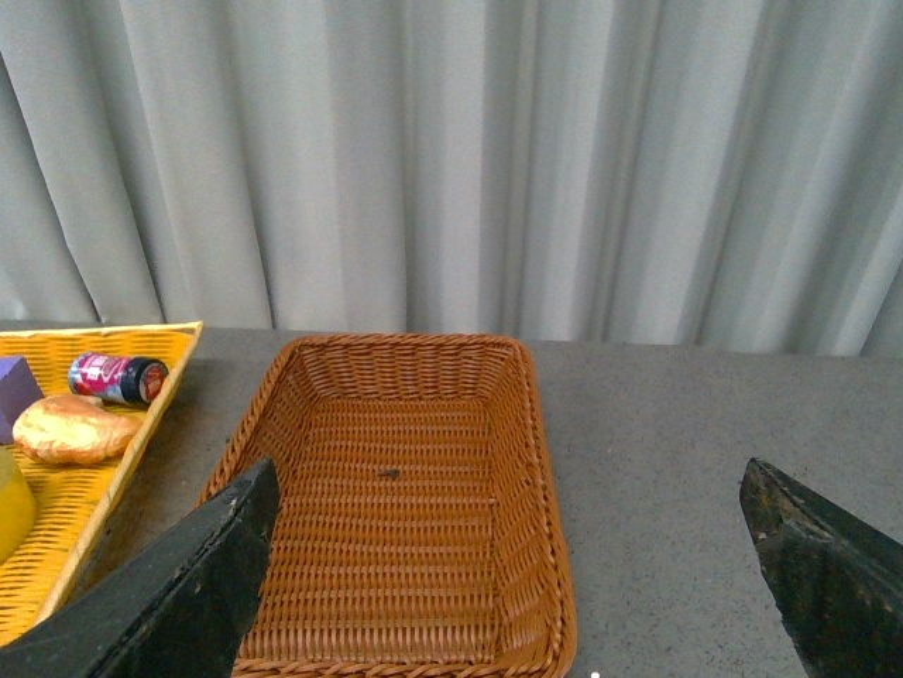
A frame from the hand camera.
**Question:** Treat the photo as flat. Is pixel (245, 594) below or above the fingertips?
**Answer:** Below.

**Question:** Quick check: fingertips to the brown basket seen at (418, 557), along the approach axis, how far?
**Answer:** 19.7 cm.

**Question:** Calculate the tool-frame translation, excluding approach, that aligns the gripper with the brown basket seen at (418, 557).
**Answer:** Left 3.3 cm, down 26.3 cm.

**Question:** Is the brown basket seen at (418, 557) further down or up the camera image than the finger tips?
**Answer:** Down.

